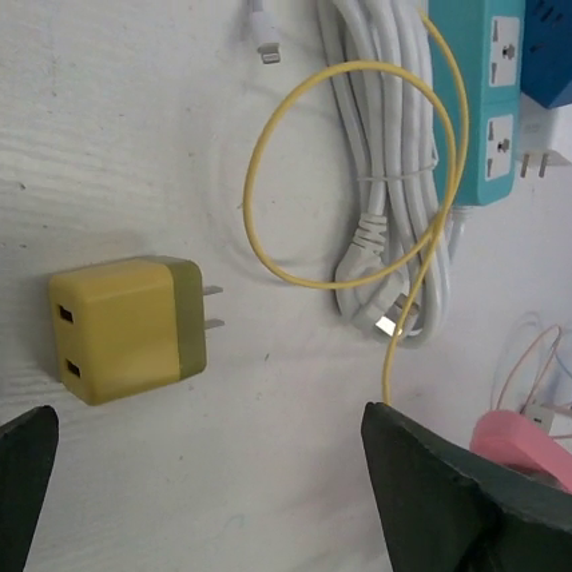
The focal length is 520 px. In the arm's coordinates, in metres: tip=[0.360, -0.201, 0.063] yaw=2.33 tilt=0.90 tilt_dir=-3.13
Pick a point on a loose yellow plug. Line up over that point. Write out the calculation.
Loose yellow plug: at (128, 332)
Spot straight below the gripper: (154, 383)
Offset right in the image ≈ -0.008 m
Offset up in the image ≈ 0.019 m
Image right, in the arm's axes = (cos(yaw), sin(yaw)) = (cos(2.33), sin(2.33)) = (-0.688, 0.725)
Image up, in the arm's axes = (-sin(yaw), cos(yaw)) = (-0.725, -0.688)
Move = offset right × image right + offset up × image up = -0.008 × (-0.688, 0.725) + 0.019 × (-0.725, -0.688) = (-0.008, -0.019) m
New position = tip + move = (0.360, -0.201) + (-0.008, -0.019) = (0.352, -0.220) m
Distance to move = √((-0.008)² + (-0.019)²) = 0.021 m
Already lined up (within 0.02 m)? 0.021 ≥ 0.02, so no
